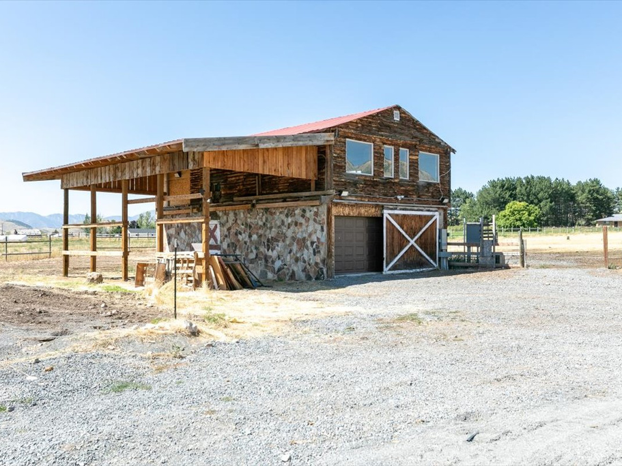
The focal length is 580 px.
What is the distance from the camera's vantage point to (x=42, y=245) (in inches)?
2083

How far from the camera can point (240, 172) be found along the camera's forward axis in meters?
21.1

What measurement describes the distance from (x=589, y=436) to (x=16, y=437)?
14.6 feet

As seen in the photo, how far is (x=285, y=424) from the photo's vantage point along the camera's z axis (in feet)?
15.6

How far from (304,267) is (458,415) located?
1368 cm

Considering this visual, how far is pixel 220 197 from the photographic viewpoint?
21718mm

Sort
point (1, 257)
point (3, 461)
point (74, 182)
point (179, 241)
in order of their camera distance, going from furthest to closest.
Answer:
point (1, 257) → point (179, 241) → point (74, 182) → point (3, 461)

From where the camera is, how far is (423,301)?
12475mm

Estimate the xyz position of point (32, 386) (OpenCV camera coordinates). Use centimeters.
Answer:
(-279, 154, 583)

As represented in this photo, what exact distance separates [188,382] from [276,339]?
93.9 inches

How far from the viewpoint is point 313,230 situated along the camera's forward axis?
722 inches

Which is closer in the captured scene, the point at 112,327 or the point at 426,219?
the point at 112,327

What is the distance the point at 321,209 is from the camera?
18.2 meters

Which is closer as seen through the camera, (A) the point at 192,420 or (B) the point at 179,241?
(A) the point at 192,420

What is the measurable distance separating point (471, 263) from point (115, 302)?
15206 mm

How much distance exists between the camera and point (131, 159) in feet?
52.4

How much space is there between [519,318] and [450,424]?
5.79 metres

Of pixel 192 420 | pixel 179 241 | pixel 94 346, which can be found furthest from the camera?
pixel 179 241

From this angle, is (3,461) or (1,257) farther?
(1,257)

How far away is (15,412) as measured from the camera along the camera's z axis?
5.09m

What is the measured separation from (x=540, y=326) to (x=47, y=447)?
24.5 ft

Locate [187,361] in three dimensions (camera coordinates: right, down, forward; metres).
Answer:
(-1.48, 1.53, 6.92)

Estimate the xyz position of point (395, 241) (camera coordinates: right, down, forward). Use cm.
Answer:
(307, 29, 2083)
